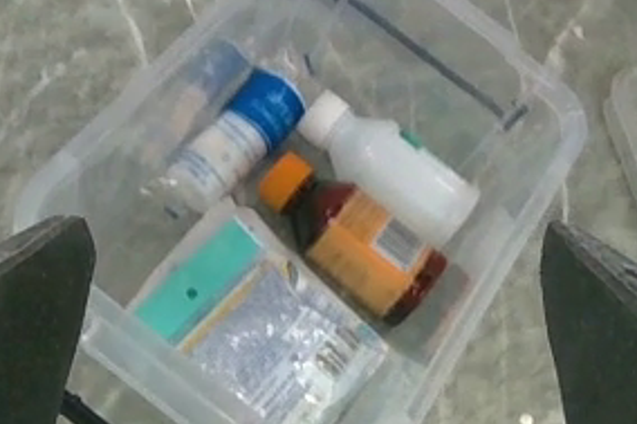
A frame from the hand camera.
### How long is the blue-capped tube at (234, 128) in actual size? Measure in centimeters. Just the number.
8.8

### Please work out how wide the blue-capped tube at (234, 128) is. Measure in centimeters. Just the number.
3.0

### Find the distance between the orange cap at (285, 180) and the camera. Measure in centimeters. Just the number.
44.0

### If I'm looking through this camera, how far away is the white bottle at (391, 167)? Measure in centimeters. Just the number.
45.3

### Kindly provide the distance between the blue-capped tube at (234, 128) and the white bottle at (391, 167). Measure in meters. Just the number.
0.083

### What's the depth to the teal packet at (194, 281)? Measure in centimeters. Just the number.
40.1

